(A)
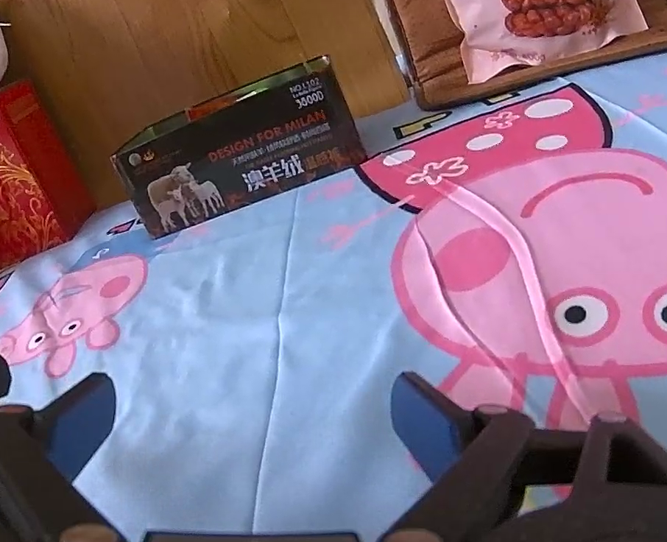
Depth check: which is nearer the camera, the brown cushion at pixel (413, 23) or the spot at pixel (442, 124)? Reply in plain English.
The spot at pixel (442, 124) is nearer.
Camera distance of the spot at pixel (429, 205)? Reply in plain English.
The spot at pixel (429, 205) sits about 0.340 m away.
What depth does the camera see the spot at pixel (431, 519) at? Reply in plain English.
It's roughly 0.064 m from the lens.
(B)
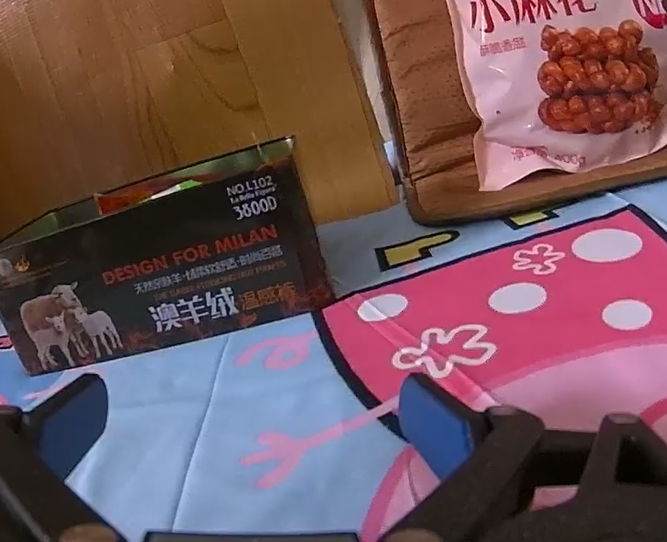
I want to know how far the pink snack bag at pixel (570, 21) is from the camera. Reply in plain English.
Maybe 0.337 m.
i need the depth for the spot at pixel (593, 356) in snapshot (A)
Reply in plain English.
The spot at pixel (593, 356) in snapshot (A) sits about 0.198 m away.
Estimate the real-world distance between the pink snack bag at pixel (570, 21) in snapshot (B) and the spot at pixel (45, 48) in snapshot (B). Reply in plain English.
I'd say 0.447 m.
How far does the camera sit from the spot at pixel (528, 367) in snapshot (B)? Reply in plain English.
Its depth is about 0.207 m.
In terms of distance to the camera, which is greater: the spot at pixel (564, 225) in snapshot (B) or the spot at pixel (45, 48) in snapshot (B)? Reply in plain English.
The spot at pixel (45, 48) in snapshot (B) sits farther back.
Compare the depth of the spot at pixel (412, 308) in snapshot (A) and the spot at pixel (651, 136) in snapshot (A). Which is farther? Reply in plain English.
The spot at pixel (651, 136) in snapshot (A) is farther.
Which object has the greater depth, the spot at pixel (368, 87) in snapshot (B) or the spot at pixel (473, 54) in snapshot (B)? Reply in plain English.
The spot at pixel (368, 87) in snapshot (B) sits farther back.
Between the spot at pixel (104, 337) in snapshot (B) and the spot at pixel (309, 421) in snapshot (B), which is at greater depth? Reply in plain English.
The spot at pixel (104, 337) in snapshot (B) is the more distant one.
